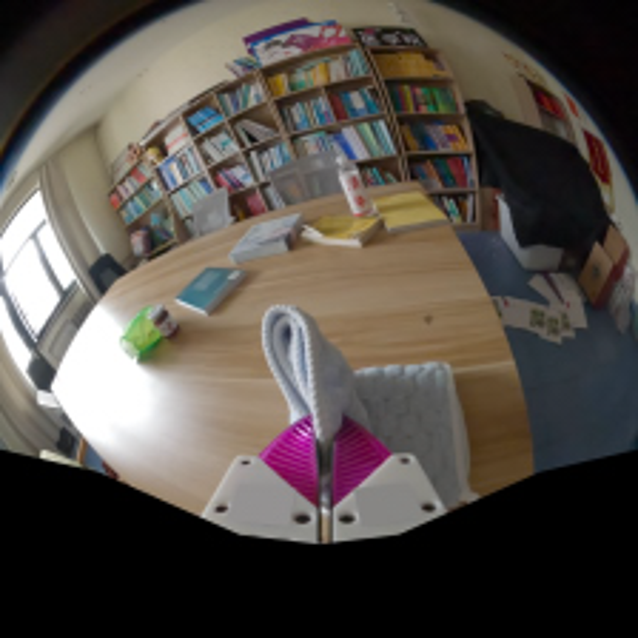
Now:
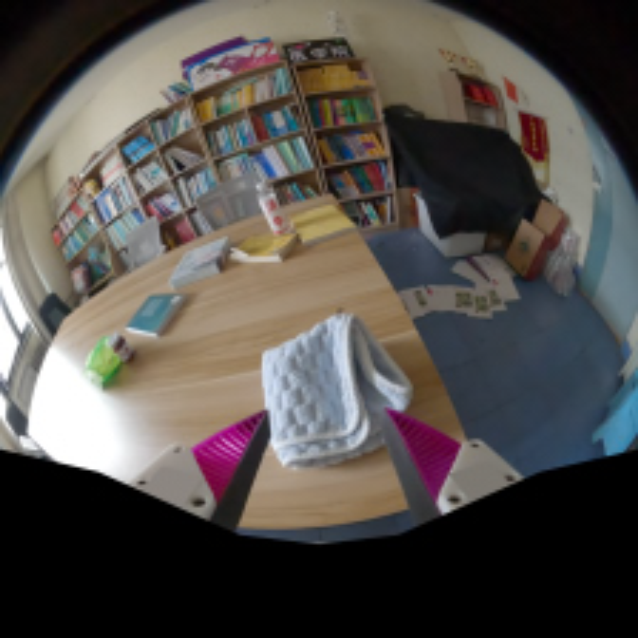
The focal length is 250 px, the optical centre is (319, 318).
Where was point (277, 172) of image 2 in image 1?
[357, 154]
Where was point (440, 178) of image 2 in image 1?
[523, 182]
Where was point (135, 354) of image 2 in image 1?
[178, 330]
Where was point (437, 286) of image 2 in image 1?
[513, 298]
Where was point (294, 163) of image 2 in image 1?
[375, 147]
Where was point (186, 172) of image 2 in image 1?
[259, 146]
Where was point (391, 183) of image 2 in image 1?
[474, 181]
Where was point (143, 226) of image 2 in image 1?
[211, 196]
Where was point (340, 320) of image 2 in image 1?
moved
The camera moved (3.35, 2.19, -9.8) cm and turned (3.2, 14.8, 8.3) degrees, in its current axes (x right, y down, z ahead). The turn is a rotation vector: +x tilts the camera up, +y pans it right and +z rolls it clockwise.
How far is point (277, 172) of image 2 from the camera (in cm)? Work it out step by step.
Same point in image 1: (357, 154)
Lens distortion: too large to triangulate
Depth by eye: about 175.2 cm
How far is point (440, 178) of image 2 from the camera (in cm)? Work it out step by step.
Same point in image 1: (523, 182)
Lens distortion: too large to triangulate
Depth by eye: about 139.6 cm
